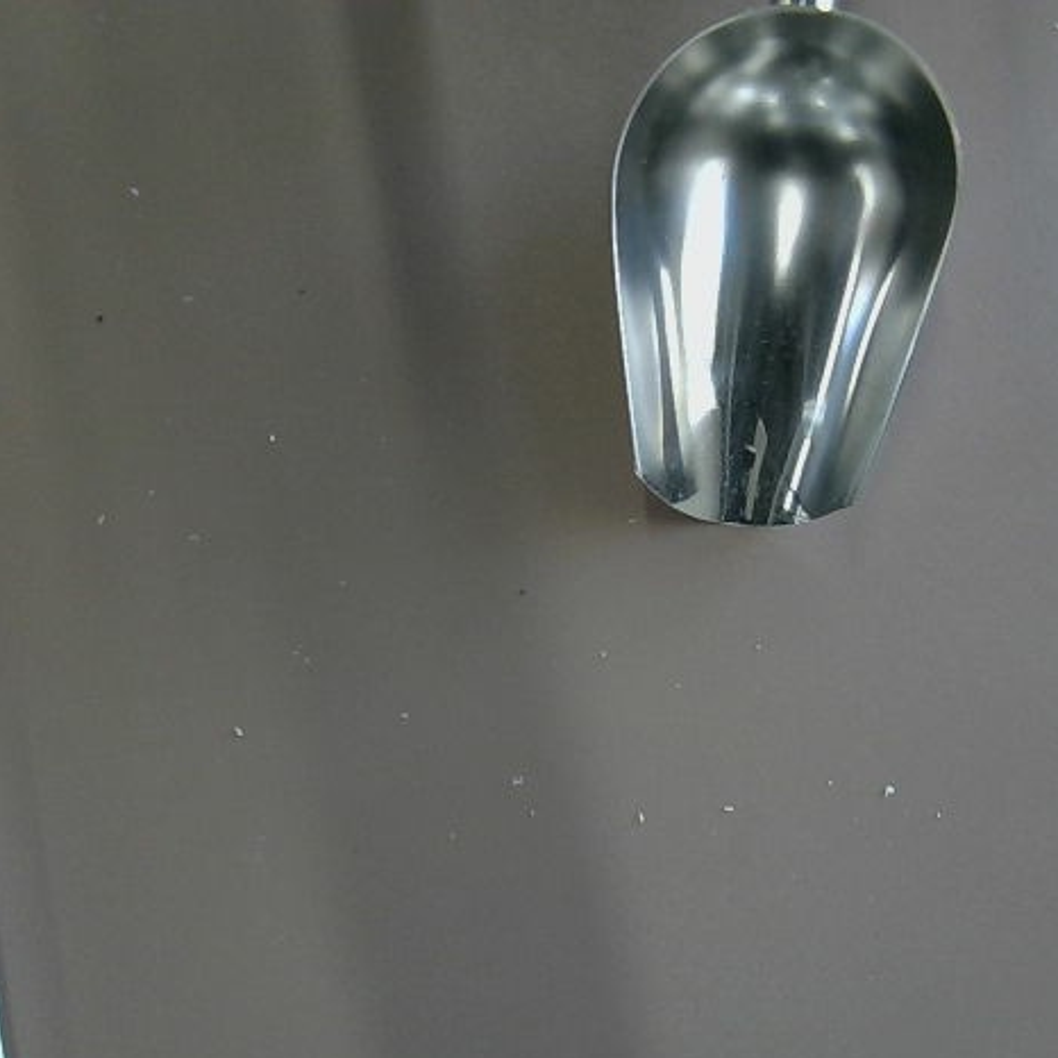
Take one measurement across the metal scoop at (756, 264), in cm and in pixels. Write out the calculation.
Real size ≈ 9.3 cm
Edges: (613, 257), (935, 274)
Size in pixels = √((935 - 613)² + (274 - 257)²) = 322 px
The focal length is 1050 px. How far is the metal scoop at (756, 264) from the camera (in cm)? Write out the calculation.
Distance = focal length × real size / size in pixels = 1050 × 9.3 / 322 = 30.3 cm
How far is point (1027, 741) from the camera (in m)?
0.34
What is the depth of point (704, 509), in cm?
32.9
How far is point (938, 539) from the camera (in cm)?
33.5
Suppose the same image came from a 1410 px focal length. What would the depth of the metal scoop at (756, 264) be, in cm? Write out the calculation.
Distance = focal length × real size / size in pixels = 1410 × 9.3 / 322 = 40.7 cm
